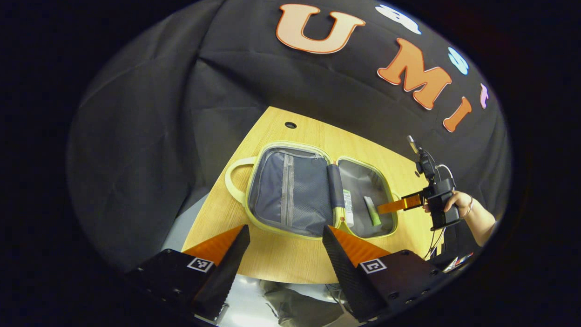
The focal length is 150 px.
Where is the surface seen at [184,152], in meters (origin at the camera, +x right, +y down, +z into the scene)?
(-0.659, -0.080, 0.753)

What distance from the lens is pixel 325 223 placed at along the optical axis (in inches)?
12.80

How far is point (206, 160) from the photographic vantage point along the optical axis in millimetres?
894

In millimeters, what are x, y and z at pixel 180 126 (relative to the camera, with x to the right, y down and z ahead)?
(-597, -237, 630)

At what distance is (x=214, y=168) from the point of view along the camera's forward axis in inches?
38.13

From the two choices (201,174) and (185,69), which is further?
(201,174)

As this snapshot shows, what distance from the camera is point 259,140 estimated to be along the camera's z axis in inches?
22.05

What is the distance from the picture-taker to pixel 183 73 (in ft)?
1.41

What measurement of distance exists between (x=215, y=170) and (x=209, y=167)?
0.05 metres

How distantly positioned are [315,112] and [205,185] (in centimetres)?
101.4

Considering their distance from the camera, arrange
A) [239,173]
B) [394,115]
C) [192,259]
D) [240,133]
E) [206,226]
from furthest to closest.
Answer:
[240,133], [394,115], [239,173], [206,226], [192,259]

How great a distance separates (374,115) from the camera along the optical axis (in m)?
0.64

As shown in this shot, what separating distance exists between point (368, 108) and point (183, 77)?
3.024 feet

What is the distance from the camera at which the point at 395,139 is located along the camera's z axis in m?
0.71

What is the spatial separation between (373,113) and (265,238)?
75.3 cm

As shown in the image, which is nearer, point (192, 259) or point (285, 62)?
point (192, 259)

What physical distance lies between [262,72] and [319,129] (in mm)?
429

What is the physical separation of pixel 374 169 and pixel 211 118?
84.2 centimetres

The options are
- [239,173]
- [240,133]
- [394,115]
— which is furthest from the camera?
[240,133]

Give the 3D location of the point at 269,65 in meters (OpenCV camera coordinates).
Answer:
(-0.091, -0.508, 0.541)

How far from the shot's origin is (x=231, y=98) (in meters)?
0.67

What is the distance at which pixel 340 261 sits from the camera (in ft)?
0.28

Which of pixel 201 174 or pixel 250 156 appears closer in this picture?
pixel 250 156
